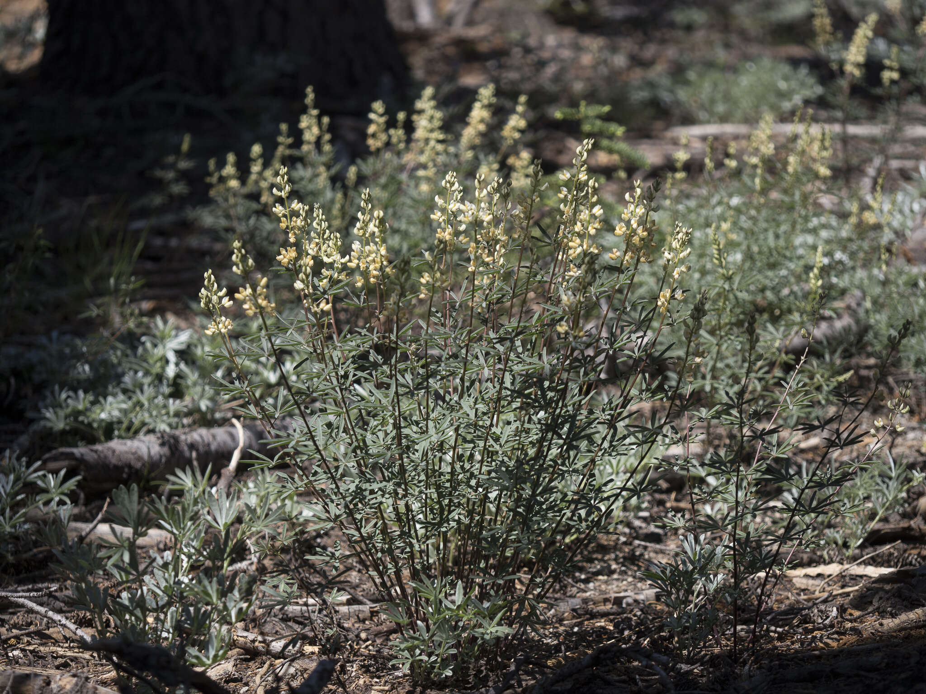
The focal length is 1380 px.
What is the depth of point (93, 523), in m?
4.641
